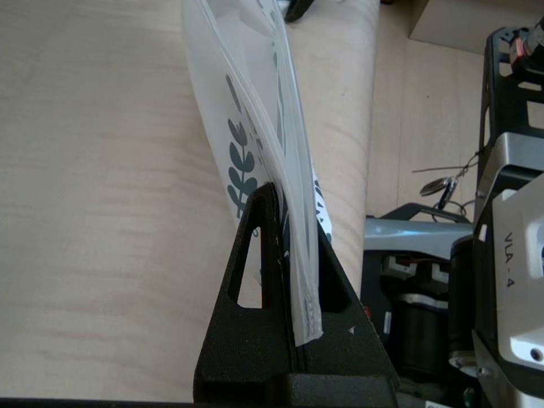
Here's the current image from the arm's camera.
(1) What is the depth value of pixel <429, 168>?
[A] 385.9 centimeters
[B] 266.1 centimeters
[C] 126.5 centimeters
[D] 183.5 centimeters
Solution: C
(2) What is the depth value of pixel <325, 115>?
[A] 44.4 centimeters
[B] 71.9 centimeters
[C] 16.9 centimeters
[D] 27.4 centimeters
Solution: D
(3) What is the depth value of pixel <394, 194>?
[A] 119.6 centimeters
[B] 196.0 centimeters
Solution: A
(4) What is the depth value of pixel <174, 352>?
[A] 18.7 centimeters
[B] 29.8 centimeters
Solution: A
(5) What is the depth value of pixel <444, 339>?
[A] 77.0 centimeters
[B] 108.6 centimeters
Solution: A
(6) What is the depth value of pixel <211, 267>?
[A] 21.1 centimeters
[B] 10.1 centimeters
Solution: A
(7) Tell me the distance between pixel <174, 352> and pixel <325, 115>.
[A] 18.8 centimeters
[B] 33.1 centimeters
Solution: A
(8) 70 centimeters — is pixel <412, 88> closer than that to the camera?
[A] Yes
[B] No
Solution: B
